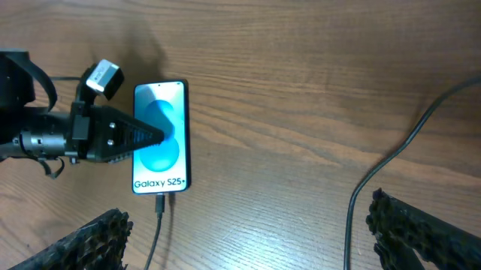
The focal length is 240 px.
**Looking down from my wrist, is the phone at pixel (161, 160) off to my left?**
Yes.

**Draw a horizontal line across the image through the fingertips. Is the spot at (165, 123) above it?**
Yes.

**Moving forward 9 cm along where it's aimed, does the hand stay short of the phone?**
Yes.

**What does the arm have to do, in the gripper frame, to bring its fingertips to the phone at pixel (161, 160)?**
Left by 10.7 cm, down by 10.2 cm, forward by 21.6 cm.

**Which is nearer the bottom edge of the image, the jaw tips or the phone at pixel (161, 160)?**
The jaw tips.

